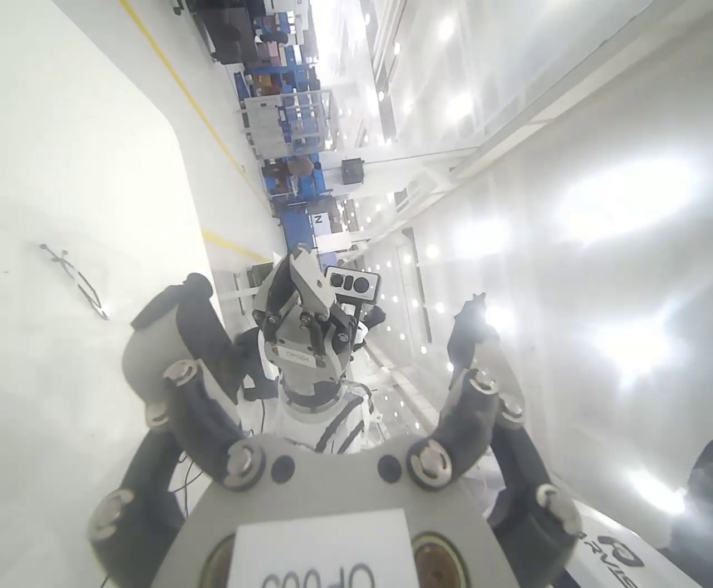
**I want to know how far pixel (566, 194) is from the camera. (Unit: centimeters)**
239.0 cm

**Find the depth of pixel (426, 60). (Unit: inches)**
173.8 in

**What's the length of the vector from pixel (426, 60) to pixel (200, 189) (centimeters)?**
474.4 cm

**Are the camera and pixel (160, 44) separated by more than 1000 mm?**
yes

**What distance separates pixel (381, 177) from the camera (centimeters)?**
465.5 cm

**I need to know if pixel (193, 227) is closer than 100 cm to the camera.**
yes

